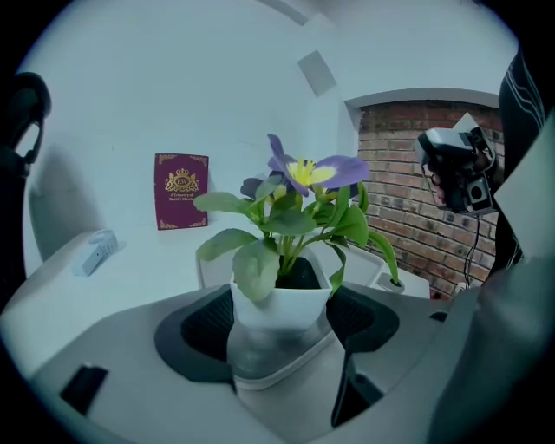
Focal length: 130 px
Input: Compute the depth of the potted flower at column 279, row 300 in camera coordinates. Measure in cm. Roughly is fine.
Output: The potted flower at column 279, row 300 sits about 7 centimetres away.
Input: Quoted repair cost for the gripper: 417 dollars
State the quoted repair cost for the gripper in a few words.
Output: 417 dollars
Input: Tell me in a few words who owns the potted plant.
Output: Can't tell from the photo.
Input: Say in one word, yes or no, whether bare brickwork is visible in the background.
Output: Yes
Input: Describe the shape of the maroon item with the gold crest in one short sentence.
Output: It is rectangular.
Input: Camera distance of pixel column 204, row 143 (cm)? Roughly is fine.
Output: Maybe 37 centimetres.
